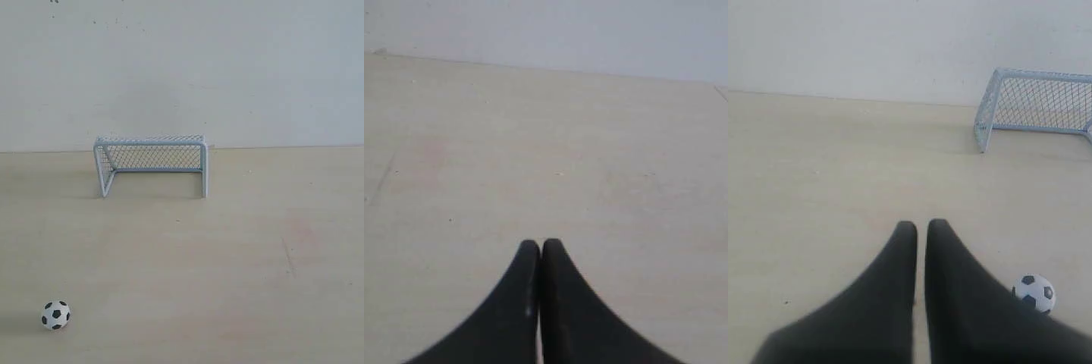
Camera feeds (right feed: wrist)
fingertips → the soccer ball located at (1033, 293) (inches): 9
